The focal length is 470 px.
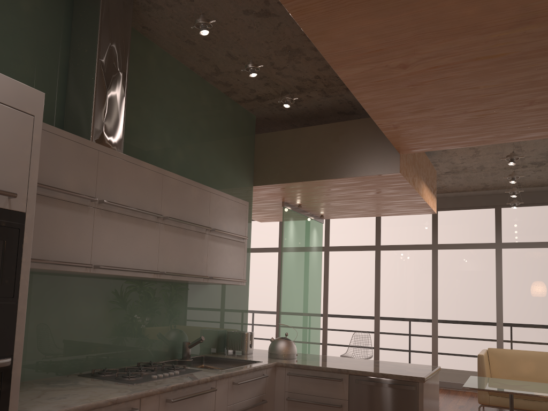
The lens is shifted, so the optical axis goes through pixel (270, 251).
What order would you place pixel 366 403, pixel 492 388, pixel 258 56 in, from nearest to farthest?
1. pixel 366 403
2. pixel 258 56
3. pixel 492 388

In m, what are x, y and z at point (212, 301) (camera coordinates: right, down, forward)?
(-0.54, 0.46, 4.38)

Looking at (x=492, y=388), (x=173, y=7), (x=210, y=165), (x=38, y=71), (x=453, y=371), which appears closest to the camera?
(x=38, y=71)

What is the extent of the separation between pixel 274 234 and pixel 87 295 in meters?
6.95

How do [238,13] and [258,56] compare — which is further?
[258,56]

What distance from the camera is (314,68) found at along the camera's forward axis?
405cm

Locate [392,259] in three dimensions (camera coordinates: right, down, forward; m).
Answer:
(2.25, 0.16, 8.71)

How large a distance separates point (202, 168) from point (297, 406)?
222cm

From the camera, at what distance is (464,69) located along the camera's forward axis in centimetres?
275

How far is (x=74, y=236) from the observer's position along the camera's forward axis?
101 inches

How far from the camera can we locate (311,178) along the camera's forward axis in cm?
477

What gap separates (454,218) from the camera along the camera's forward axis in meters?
8.28

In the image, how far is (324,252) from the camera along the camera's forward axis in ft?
30.7

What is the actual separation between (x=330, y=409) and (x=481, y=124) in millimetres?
2475

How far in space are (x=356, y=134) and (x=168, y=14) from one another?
2070 millimetres

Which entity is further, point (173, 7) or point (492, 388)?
point (492, 388)

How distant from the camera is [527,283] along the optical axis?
7.65 metres

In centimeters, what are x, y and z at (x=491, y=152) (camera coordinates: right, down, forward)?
(283, -127, 607)

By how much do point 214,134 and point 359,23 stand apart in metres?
2.32

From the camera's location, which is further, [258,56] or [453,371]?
[453,371]

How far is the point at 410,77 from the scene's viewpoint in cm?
288

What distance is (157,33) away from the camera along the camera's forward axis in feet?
11.8

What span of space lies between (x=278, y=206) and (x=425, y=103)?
3102mm
